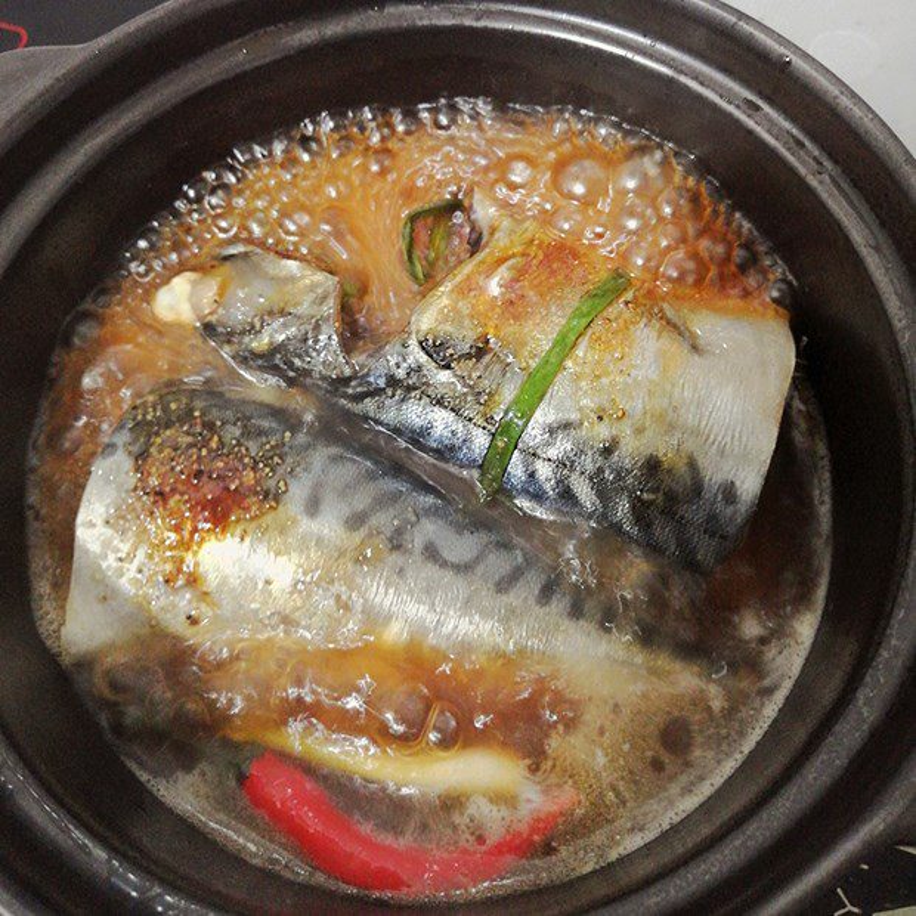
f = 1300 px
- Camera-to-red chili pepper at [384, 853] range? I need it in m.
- 0.285 m
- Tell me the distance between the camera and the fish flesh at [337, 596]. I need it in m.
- 0.288 m
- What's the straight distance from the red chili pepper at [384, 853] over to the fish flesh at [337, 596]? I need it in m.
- 0.057 m
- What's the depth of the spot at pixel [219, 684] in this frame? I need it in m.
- 0.295 m
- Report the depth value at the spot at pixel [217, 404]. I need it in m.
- 0.302 m
